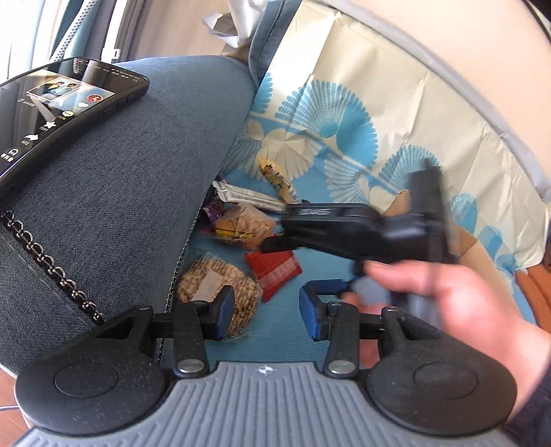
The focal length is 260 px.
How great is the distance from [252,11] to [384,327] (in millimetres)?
699

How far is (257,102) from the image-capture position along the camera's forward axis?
49.5cm

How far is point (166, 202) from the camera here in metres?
0.139

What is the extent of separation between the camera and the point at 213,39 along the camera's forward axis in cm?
63.7

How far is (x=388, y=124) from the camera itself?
556mm

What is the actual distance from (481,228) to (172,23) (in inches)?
53.13

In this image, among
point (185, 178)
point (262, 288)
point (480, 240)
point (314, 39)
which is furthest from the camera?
point (480, 240)

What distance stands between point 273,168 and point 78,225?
344 mm

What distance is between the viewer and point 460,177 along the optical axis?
0.642 m

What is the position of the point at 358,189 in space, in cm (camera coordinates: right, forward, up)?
(21.0, 56.4, 9.3)

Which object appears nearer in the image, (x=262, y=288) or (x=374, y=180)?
(x=262, y=288)

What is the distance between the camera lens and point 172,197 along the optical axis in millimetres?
145

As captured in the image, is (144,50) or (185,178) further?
(144,50)

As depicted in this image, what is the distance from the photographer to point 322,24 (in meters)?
0.465

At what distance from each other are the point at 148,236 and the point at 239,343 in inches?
6.06

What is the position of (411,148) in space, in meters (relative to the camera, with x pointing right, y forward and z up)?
(0.381, 0.576, 0.216)

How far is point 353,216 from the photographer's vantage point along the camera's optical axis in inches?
7.13
